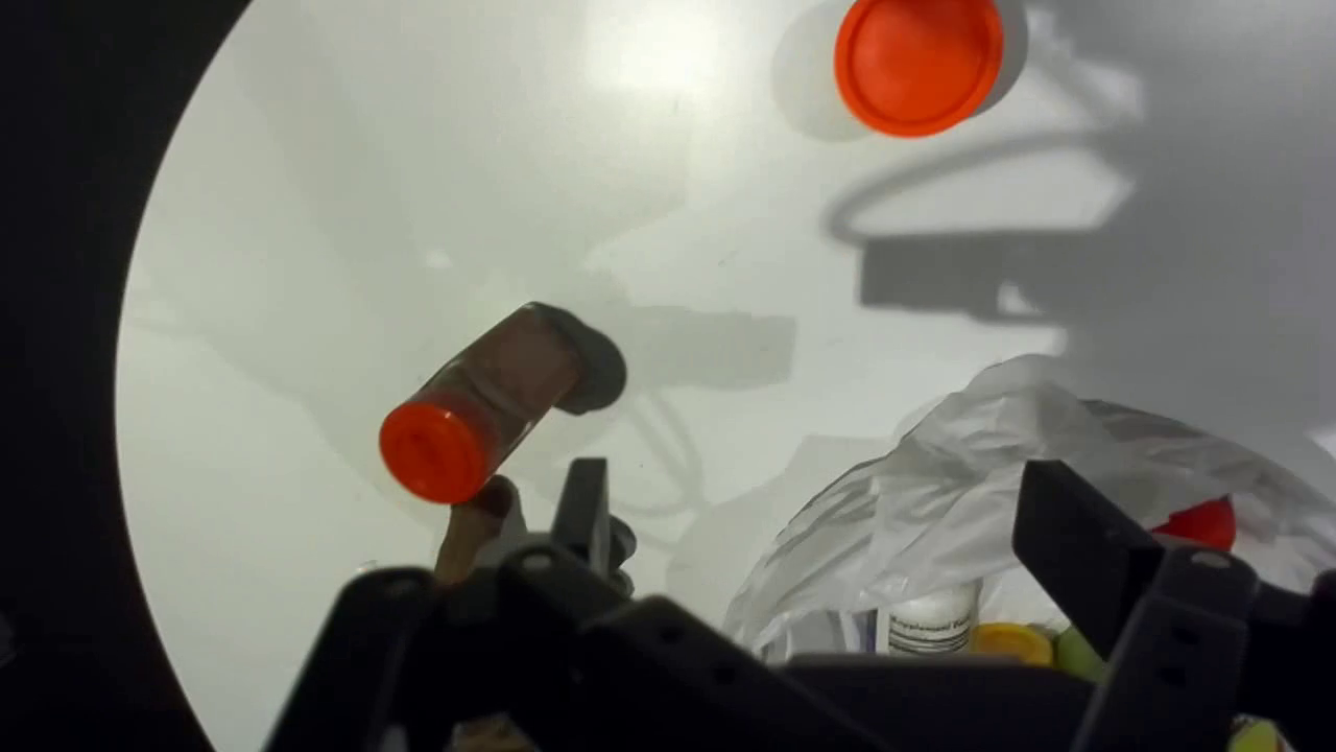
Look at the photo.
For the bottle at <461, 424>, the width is 4.1cm.
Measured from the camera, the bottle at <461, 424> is 27.8cm away.
